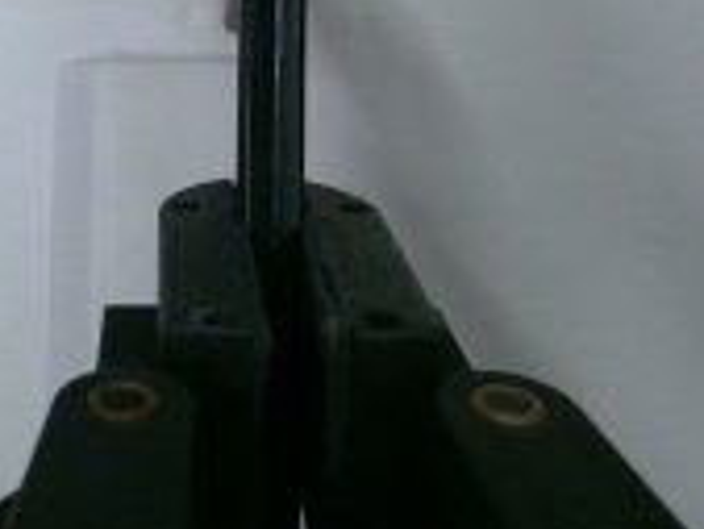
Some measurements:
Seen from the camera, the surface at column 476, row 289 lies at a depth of 13 cm.
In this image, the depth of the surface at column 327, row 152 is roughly 13 cm.
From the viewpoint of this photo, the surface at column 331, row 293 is 8 cm away.
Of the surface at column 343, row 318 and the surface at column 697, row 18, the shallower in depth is the surface at column 343, row 318.
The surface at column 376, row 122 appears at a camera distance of 13 cm.
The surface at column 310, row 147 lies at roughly 13 cm from the camera.
